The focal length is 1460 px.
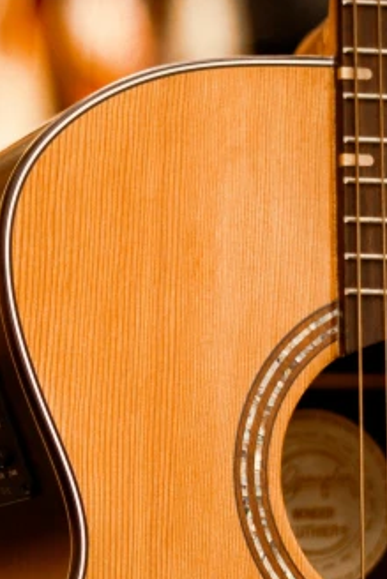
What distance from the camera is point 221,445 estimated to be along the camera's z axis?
79 centimetres

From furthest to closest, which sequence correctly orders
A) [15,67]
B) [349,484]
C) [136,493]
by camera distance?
[15,67] > [349,484] > [136,493]

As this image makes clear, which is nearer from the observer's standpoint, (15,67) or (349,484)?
(349,484)

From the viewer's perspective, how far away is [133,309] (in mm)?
793

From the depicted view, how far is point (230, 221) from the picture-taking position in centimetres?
82

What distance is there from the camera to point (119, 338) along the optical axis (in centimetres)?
79

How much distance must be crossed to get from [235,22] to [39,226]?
2.80 m

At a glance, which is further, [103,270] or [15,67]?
[15,67]

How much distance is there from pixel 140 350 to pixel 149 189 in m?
0.09

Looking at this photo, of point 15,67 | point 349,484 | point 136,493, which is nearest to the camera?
point 136,493

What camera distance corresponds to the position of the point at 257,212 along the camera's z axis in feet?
2.71

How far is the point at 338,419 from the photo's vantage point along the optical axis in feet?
3.17

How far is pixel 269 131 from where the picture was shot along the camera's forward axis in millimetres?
840

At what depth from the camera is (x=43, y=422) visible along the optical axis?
766 mm

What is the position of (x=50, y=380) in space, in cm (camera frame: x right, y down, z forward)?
(-8, 5, 77)

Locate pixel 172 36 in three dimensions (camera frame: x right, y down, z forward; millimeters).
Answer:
(-50, -588, 3486)

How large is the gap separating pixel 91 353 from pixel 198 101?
0.52ft

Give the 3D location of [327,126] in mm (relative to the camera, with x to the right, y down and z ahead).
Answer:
(77, -93, 855)

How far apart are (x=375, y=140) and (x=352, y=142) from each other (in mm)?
16

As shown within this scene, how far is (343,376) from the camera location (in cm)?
94

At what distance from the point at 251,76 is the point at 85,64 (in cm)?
262

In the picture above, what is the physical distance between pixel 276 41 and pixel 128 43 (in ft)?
4.48
